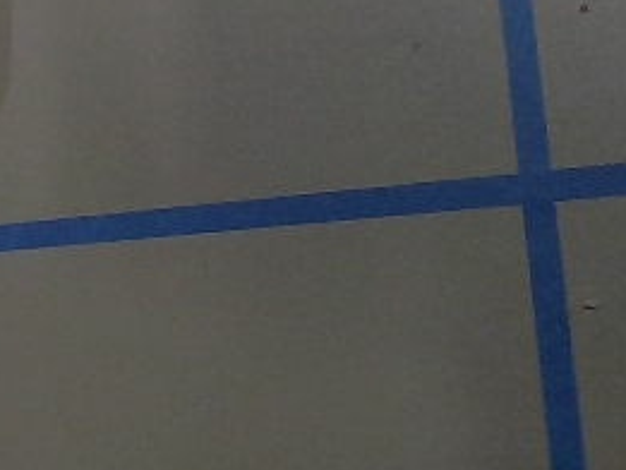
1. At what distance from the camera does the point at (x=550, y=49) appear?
About 36.3cm from the camera.
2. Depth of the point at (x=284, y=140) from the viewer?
Roughly 38.0cm from the viewpoint.
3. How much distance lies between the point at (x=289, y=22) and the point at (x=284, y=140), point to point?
About 4.2cm.
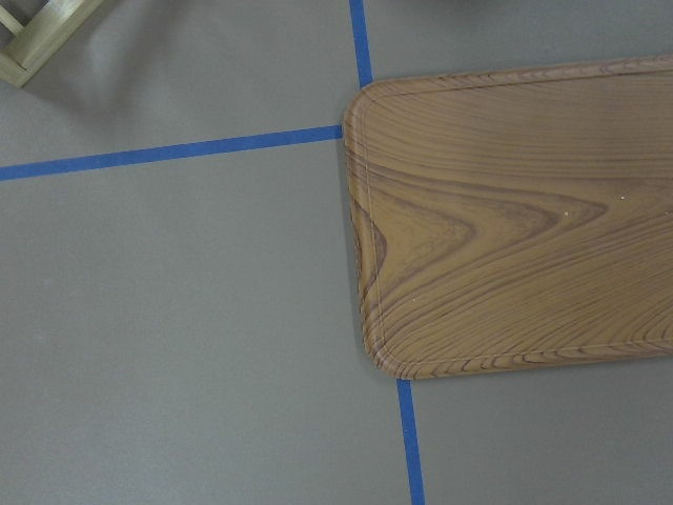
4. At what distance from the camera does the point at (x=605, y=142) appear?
About 35.2cm from the camera.
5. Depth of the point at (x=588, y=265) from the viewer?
Roughly 35.2cm from the viewpoint.
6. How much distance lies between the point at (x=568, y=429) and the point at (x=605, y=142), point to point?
About 21.2cm.
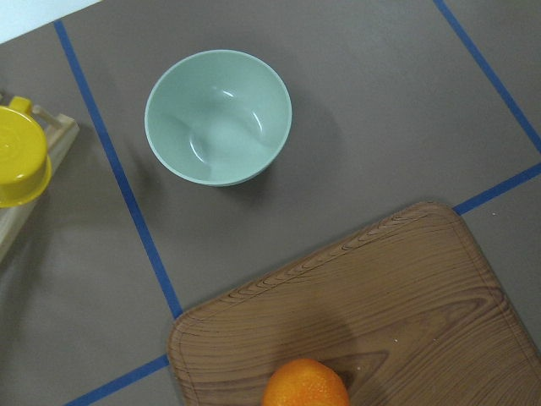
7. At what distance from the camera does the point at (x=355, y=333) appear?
About 35.7cm from the camera.
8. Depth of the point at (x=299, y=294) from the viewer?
Roughly 36.6cm from the viewpoint.
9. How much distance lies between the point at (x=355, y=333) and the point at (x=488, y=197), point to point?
About 18.8cm.
